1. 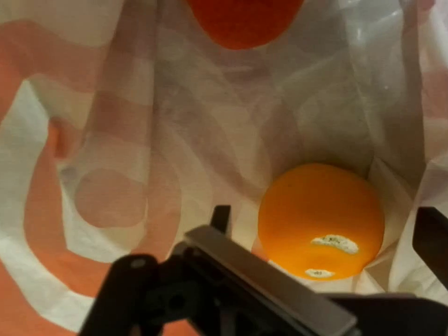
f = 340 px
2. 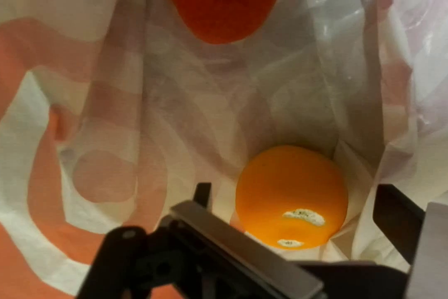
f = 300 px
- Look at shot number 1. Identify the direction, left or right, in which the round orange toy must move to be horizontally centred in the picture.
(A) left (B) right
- A
